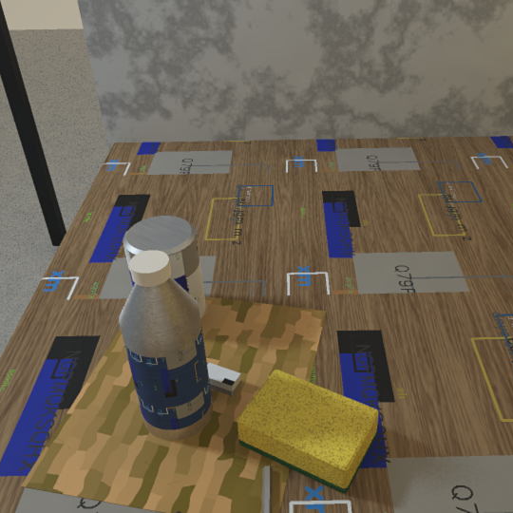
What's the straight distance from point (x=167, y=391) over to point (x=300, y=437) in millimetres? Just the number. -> 117
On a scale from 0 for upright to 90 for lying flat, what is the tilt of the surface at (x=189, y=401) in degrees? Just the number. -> 0
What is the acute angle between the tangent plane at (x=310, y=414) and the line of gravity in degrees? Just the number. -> 90
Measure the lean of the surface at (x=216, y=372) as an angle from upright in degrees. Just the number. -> 90
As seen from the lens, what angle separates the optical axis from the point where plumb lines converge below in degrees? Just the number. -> 54
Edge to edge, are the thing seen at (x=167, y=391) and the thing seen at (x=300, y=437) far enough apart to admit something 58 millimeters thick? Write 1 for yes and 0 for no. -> 0
